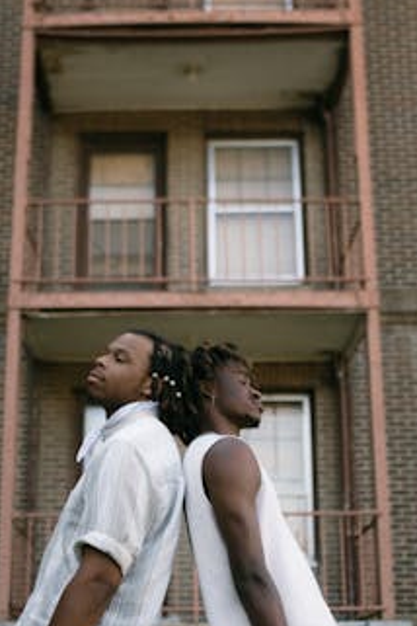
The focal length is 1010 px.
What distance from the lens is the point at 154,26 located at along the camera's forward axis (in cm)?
1115

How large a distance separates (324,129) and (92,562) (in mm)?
10372

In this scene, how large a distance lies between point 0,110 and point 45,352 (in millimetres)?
3027

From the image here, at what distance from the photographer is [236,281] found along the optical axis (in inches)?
459

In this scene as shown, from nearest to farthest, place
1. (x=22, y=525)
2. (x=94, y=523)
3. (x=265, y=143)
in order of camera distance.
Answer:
(x=94, y=523) → (x=22, y=525) → (x=265, y=143)

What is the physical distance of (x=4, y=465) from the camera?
925 centimetres

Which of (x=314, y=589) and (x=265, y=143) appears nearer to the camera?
(x=314, y=589)

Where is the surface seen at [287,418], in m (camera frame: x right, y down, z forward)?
(0.89, 1.20, 11.44)

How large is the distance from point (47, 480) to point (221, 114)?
16.1 feet

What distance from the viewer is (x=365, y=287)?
1023 cm

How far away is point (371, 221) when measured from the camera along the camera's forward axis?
33.9ft

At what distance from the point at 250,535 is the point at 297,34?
9208 mm

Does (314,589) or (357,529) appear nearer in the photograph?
(314,589)

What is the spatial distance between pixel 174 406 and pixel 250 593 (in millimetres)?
690

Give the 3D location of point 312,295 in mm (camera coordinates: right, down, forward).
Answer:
(1037, -161, 10205)

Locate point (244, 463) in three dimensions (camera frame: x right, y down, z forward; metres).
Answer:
(0.10, 0.42, 2.80)

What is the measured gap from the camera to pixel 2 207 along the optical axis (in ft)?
38.1

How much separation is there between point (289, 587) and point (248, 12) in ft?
30.6

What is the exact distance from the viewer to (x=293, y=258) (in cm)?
1203

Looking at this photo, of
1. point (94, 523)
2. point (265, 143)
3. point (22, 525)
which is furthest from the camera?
point (265, 143)

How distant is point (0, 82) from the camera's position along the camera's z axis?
12.2 meters

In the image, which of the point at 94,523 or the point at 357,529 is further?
the point at 357,529

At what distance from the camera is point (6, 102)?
477 inches
